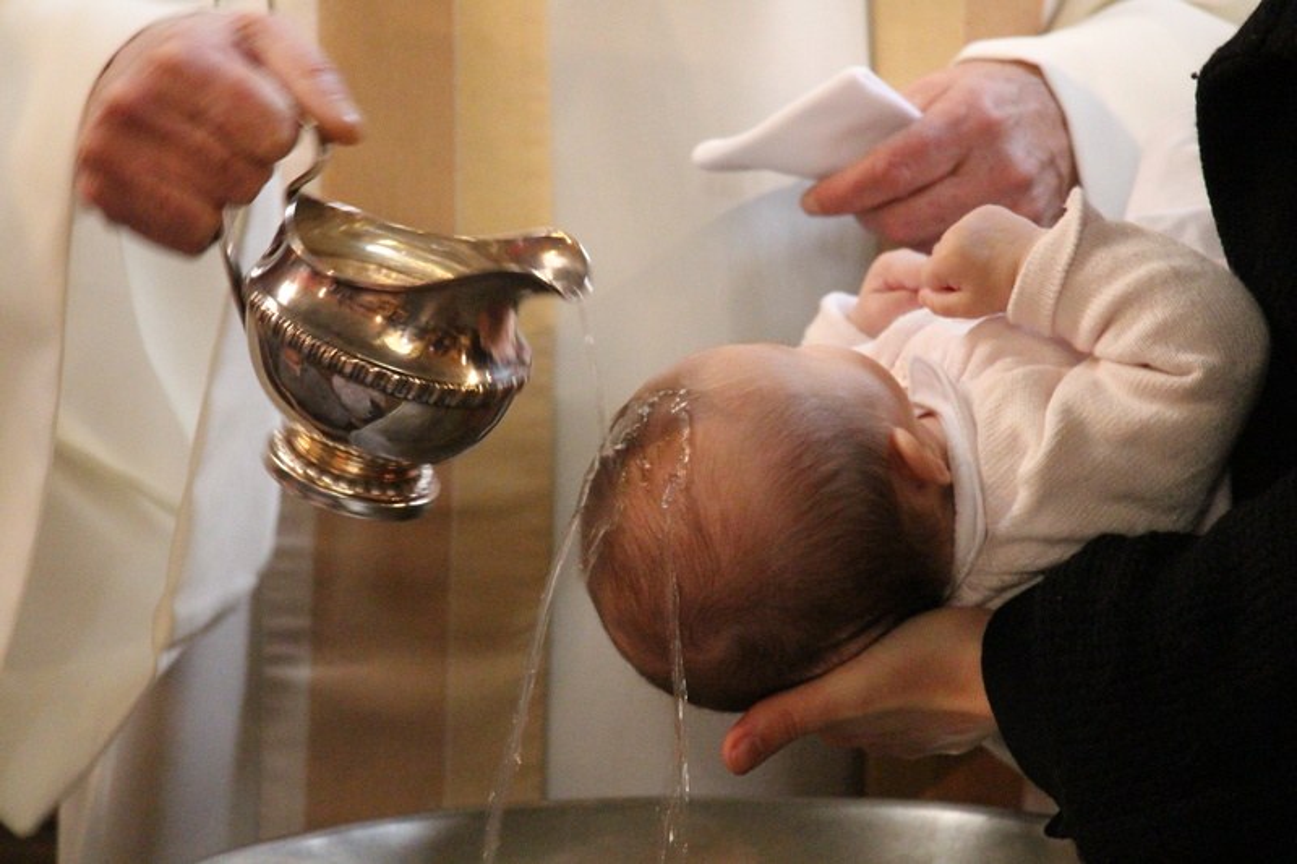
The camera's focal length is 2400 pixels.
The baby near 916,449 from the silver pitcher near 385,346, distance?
24.7 centimetres

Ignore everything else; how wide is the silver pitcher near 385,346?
10.4 centimetres

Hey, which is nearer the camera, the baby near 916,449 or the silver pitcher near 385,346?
The silver pitcher

